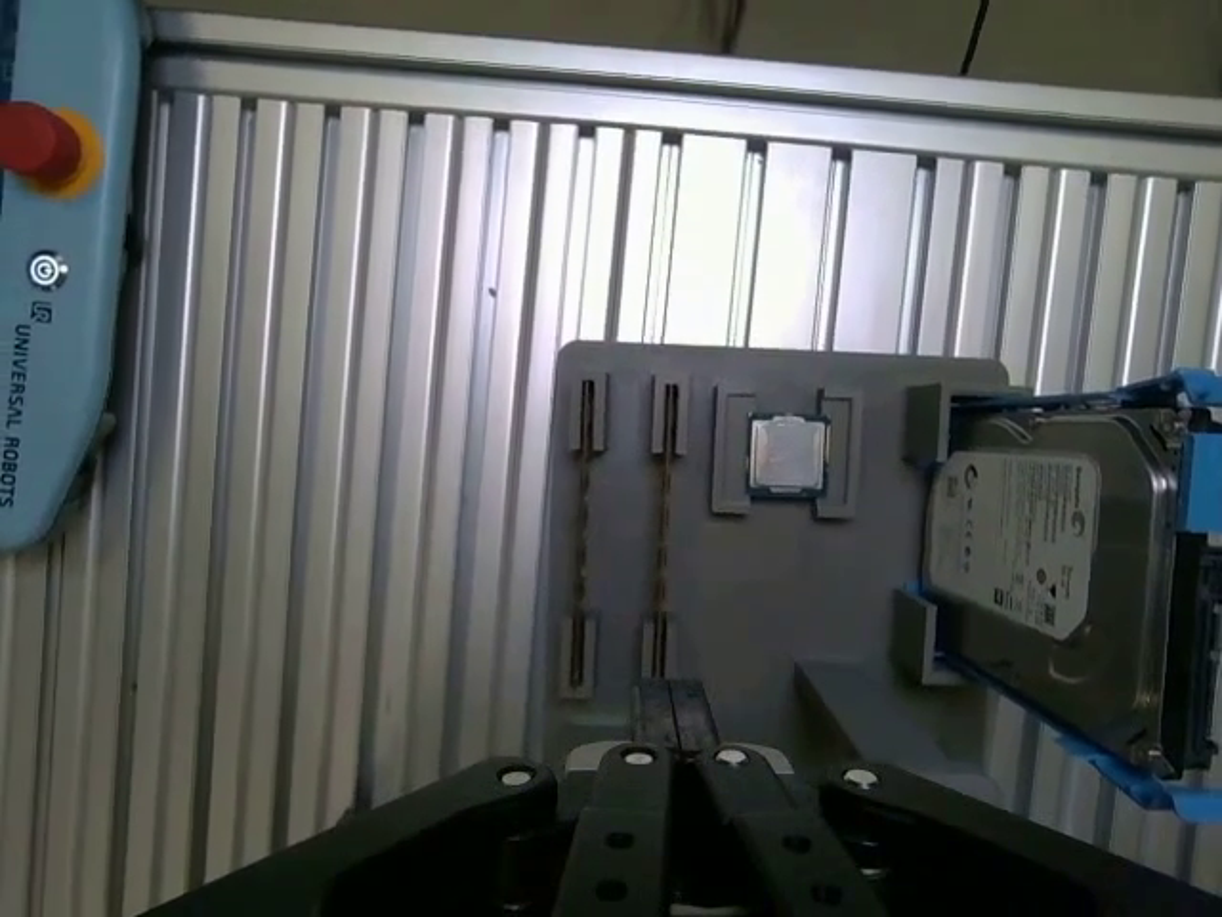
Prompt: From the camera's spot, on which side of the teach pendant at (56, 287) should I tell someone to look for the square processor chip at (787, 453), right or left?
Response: right

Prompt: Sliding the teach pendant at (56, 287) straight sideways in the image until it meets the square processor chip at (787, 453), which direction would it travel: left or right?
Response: right

